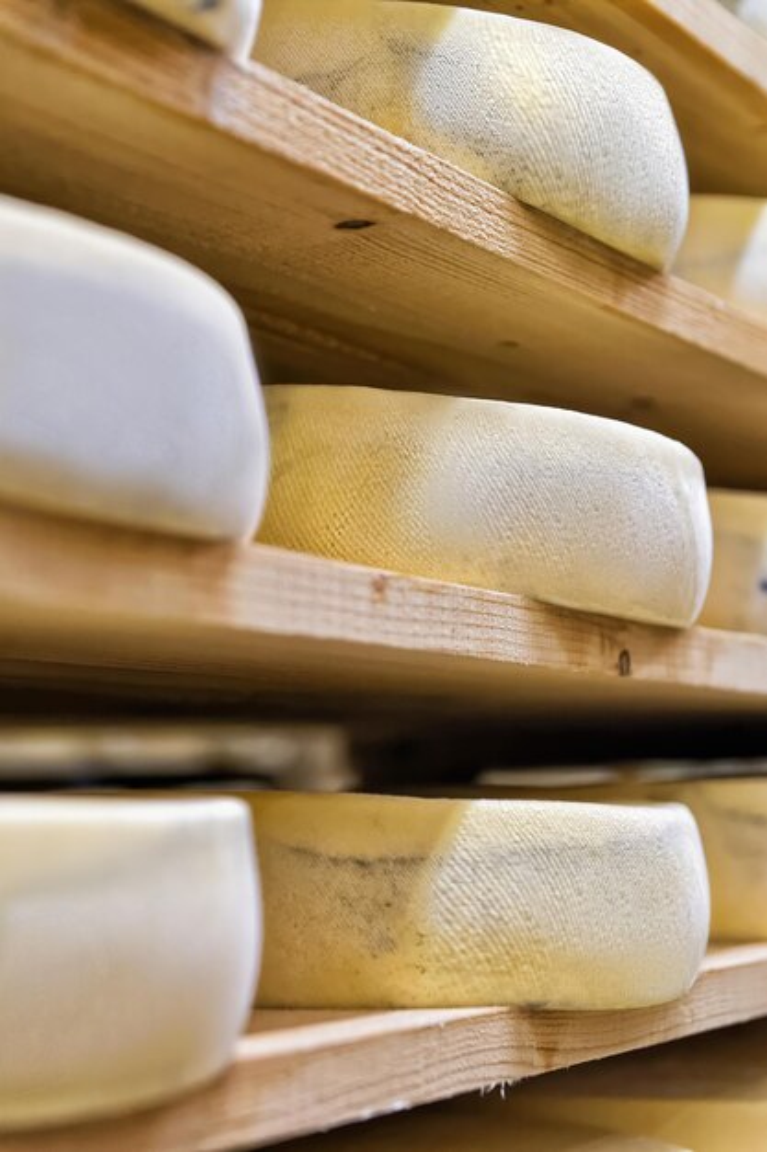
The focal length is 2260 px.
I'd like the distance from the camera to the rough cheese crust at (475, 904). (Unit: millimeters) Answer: 1121
